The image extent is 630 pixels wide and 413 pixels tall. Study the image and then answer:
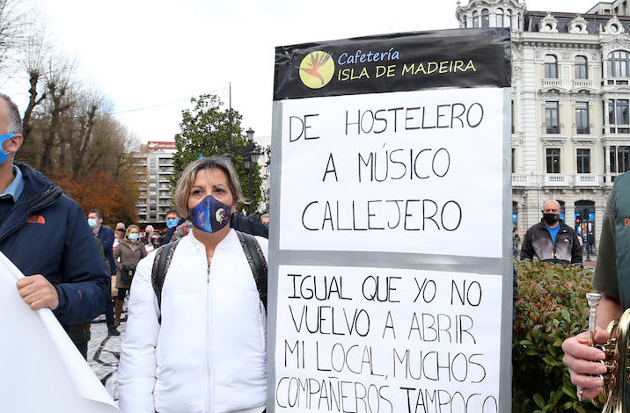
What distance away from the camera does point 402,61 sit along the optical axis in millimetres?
2014

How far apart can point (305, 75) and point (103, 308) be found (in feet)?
4.36

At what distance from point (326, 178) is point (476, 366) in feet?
2.87

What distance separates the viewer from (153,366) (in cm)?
257

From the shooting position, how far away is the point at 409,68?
6.54 ft

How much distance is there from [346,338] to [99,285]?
1146mm

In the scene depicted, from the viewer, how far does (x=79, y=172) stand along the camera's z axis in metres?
39.5

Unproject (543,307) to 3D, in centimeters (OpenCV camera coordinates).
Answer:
(149, 66, 346)

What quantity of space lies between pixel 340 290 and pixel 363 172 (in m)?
0.45

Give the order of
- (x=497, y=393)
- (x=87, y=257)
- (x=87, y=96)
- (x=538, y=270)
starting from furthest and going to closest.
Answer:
(x=87, y=96) > (x=538, y=270) > (x=87, y=257) > (x=497, y=393)

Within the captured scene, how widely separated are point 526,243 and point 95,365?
6.10 metres

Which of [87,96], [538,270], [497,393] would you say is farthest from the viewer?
[87,96]

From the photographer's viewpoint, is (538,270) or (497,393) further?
(538,270)

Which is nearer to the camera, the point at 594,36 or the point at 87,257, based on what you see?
the point at 87,257

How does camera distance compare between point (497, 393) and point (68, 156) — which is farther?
point (68, 156)

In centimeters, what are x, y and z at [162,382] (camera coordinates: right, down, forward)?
(-64, 76, 249)

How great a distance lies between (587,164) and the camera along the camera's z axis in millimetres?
39251

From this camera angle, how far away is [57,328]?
2029 mm

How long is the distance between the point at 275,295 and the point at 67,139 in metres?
38.8

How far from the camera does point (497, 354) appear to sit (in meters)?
1.79

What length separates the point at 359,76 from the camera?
6.90ft

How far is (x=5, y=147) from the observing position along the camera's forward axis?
2.45 m

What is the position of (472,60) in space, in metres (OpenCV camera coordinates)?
(0.54, -0.50, 1.88)
